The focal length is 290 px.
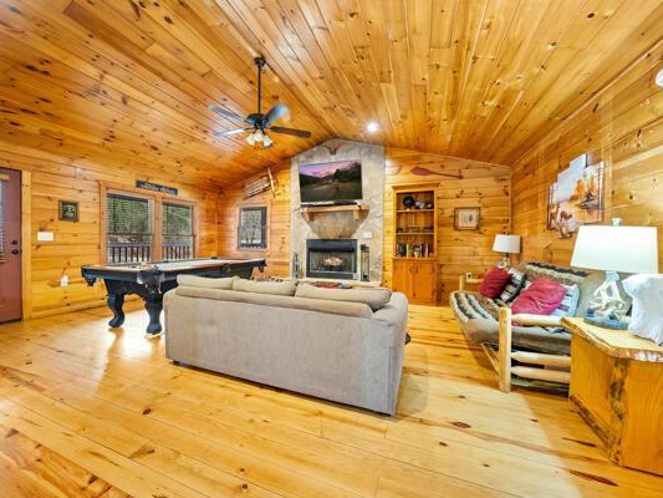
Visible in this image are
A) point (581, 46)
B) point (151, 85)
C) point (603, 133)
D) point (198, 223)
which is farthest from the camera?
point (198, 223)

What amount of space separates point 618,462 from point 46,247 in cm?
618

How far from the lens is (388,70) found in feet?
9.40

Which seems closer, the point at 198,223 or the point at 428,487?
the point at 428,487

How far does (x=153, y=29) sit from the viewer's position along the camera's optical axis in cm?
258

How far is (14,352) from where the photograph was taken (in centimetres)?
267

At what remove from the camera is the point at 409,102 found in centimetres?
354

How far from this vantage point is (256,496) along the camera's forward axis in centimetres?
130

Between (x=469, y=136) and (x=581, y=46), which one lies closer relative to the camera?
(x=581, y=46)

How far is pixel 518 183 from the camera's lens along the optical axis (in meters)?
4.83

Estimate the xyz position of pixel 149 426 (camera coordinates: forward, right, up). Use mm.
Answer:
(1715, -1127, -1094)

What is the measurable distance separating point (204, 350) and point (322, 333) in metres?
1.12

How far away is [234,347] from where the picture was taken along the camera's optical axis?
229 cm

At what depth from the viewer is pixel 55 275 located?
4.04m

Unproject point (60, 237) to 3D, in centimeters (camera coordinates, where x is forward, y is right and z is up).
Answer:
(408, -407, 18)

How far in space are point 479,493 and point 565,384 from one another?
4.61 feet

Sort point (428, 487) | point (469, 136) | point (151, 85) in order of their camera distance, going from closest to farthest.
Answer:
point (428, 487) → point (151, 85) → point (469, 136)

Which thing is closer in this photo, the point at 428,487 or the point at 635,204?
the point at 428,487

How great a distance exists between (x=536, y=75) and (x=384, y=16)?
4.59ft

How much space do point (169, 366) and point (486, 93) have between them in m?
4.00

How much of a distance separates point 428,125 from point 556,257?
7.57 ft

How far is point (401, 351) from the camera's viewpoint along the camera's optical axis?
7.15 feet

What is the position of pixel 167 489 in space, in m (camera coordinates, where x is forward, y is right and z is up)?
(1.29, -0.76, -1.11)
